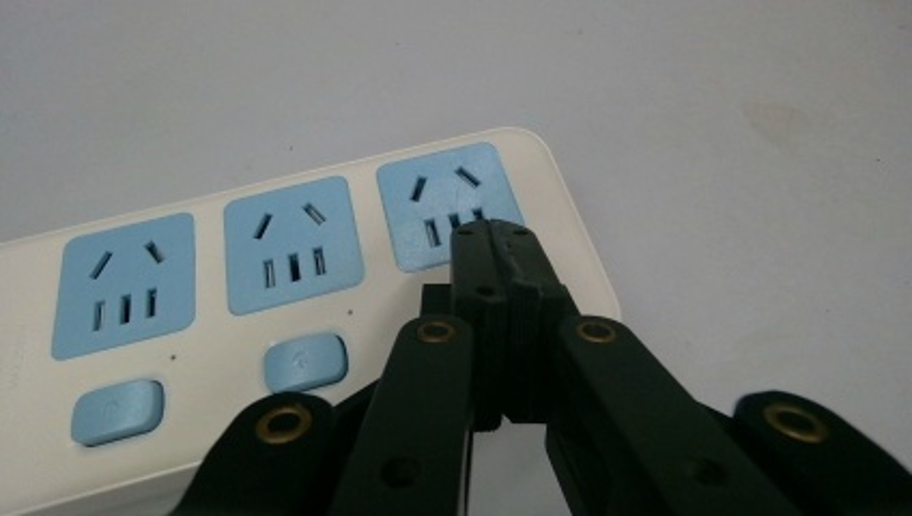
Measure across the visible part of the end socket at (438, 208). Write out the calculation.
True size ≈ 3.4 cm
Edge pixels: (387, 221), (511, 190)
Size in pixels = √((511 - 387)² + (221 - 190)²) = 128 px
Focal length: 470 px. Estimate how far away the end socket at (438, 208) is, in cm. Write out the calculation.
Depth = focal length · true size / size in pixels = 470 · 3.4 / 128 = 12.5 cm
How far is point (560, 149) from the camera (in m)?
0.167
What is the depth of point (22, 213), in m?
0.164
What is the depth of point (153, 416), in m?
0.101
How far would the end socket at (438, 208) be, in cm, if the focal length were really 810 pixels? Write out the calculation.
Depth = focal length · true size / size in pixels = 810 · 3.4 / 128 = 21.5 cm
